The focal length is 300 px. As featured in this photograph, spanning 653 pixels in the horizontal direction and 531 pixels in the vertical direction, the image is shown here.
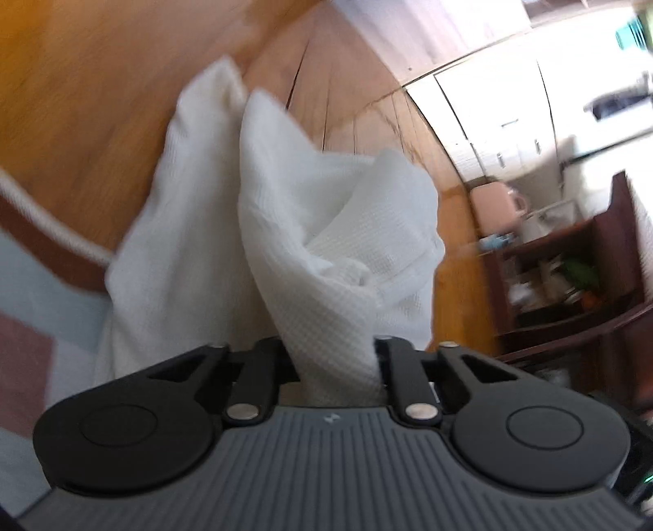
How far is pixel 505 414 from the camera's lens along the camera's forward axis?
5.8 centimetres

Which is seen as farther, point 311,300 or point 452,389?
point 311,300

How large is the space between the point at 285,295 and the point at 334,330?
0.02m

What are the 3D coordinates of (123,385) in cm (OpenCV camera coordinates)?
(-5.7, 3.3, 6.5)

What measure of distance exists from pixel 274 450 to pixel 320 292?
5.4cm

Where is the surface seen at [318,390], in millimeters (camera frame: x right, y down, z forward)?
(-4, 40, 93)

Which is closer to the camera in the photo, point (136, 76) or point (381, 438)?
point (381, 438)

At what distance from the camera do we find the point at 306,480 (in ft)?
0.15

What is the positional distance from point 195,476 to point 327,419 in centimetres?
3.3

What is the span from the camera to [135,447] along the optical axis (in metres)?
0.05

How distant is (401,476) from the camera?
47mm

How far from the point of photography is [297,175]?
0.723ft

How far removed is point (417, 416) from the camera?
6.3 centimetres

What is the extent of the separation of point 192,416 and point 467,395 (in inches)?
2.71

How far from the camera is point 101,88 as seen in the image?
0.405 feet

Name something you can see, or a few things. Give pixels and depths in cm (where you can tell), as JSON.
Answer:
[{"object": "striped rug", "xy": [37, 262]}, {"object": "wooden floor", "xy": [102, 102], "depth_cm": 12.5}]

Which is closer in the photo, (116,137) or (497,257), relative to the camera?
(116,137)

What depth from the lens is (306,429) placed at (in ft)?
0.20
